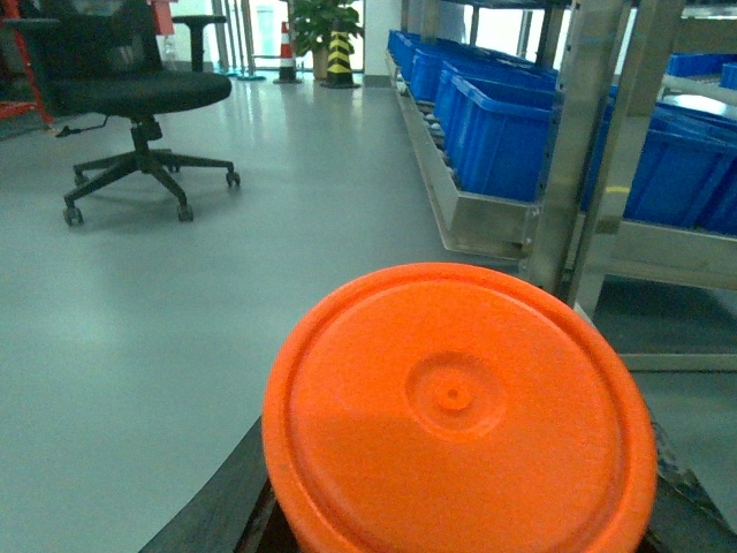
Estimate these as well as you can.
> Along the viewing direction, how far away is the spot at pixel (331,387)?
0.063 meters, roughly.
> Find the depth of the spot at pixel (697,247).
That's 0.845 meters.
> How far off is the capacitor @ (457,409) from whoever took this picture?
0.063 meters, roughly.
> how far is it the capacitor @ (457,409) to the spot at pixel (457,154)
Best guess: 0.947 meters.
